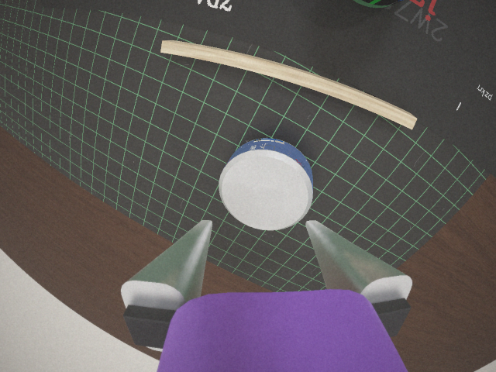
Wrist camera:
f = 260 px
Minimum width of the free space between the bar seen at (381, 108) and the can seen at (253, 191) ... 5.5 centimetres
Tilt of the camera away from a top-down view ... 34°
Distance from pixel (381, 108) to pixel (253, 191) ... 12.8 centimetres
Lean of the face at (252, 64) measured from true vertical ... 90°
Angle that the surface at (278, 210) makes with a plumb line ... 90°
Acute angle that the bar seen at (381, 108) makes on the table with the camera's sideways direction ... 13°
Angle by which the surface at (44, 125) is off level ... 0°
